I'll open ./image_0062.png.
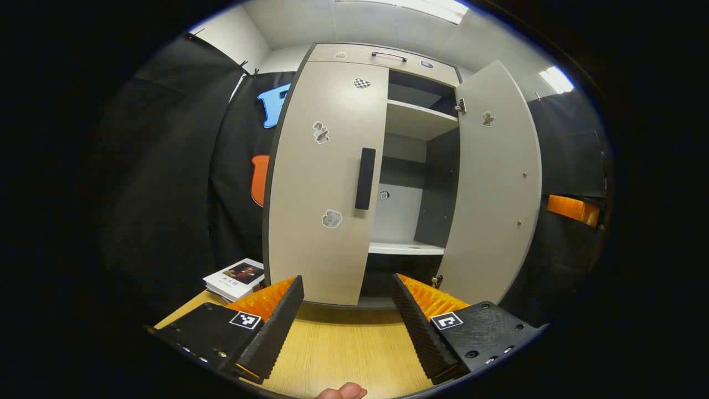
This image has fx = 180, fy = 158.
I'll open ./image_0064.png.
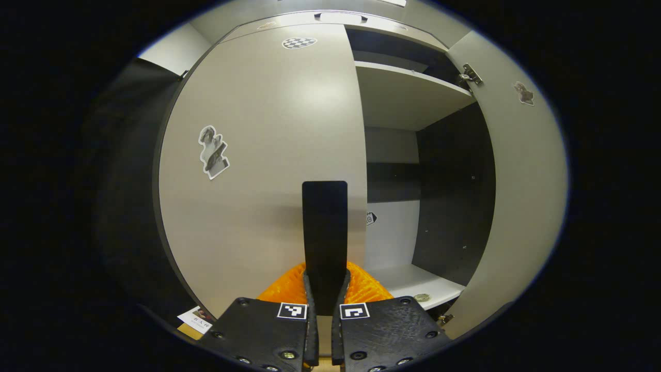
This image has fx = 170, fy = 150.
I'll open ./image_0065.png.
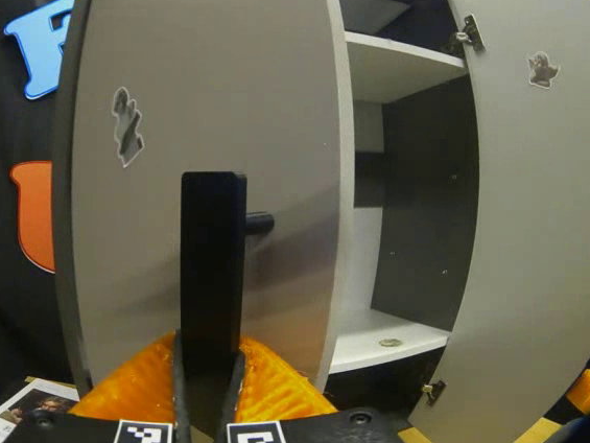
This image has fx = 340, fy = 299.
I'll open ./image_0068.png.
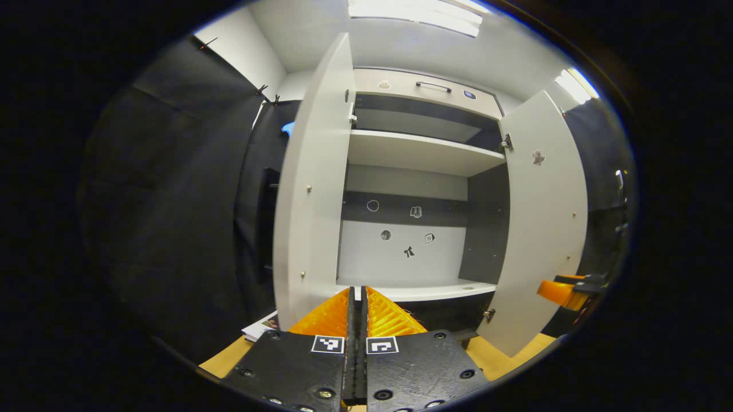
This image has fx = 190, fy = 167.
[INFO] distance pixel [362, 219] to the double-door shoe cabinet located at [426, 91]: 34 centimeters
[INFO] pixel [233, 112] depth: 48 centimeters
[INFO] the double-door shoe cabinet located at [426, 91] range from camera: 28 centimeters
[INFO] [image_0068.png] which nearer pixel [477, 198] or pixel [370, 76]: Pixel [370, 76]
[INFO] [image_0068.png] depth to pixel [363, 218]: 41 centimeters
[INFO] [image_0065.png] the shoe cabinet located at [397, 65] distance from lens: 26 centimeters
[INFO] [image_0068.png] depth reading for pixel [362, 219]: 41 centimeters
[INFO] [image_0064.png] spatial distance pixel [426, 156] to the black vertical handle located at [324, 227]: 24 centimeters
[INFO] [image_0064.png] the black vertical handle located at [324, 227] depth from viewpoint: 10 centimeters
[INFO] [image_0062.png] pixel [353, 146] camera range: 37 centimeters
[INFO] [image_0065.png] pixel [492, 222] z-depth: 26 centimeters
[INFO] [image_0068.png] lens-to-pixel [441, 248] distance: 41 centimeters
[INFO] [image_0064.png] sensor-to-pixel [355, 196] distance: 14 centimeters
